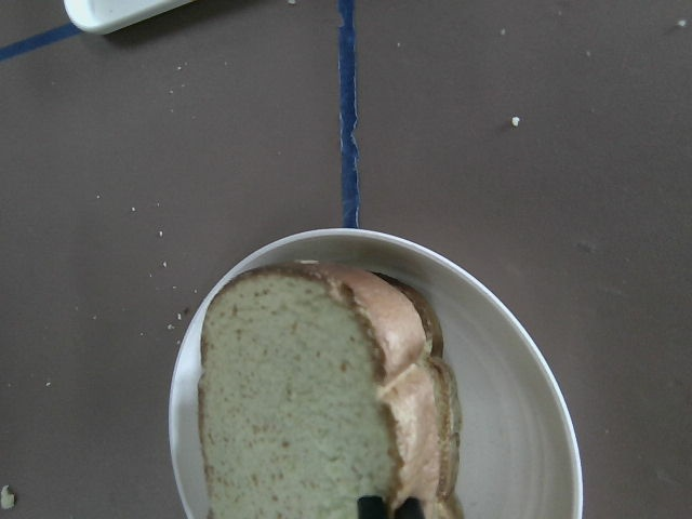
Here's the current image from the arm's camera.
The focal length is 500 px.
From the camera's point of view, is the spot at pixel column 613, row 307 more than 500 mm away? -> No
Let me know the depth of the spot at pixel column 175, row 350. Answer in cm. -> 30.5 cm
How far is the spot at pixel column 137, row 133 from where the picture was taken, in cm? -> 31.9 cm
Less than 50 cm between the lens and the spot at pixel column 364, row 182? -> Yes
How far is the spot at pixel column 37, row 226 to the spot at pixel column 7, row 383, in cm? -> 12.4 cm
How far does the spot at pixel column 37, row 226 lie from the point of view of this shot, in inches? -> 14.3 in
